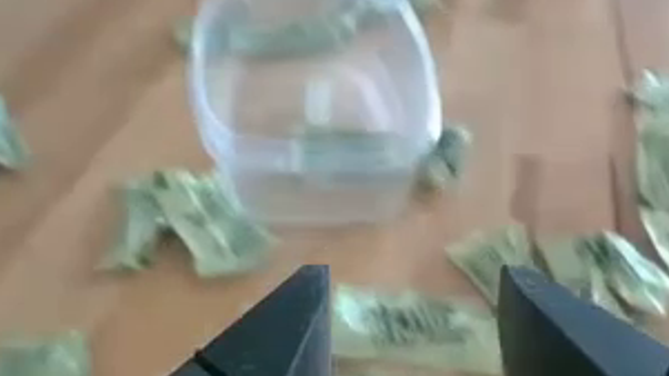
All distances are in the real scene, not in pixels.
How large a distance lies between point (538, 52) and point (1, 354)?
0.312 meters

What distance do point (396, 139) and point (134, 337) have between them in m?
0.145

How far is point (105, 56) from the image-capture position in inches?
14.90

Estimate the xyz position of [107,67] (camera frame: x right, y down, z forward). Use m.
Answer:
(-0.115, -0.061, 0.371)

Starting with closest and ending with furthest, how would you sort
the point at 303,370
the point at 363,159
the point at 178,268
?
the point at 303,370 < the point at 178,268 < the point at 363,159

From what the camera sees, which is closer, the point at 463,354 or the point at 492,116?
the point at 463,354

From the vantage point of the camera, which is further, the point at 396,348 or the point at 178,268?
the point at 178,268

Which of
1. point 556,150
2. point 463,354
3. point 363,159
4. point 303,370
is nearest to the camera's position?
point 303,370

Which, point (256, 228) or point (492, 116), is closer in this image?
point (256, 228)

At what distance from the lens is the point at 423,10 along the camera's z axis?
0.440m

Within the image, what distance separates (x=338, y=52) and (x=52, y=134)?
15.1cm

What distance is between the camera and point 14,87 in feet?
1.158

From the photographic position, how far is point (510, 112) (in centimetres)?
36.1

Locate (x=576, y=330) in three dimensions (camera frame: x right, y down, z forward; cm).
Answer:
(2.8, 1.6, 8.2)

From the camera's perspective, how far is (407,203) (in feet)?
1.007

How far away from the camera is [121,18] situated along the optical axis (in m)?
0.409

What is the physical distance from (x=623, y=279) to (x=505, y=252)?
1.74 inches

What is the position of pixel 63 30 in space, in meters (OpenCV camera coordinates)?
(-0.146, -0.086, 0.397)

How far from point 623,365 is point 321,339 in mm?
34

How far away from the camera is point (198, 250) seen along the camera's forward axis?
10.75 inches

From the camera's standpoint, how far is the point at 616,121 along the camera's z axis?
362 millimetres

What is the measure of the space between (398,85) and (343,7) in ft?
0.193

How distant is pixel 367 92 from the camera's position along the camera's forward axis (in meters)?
0.364
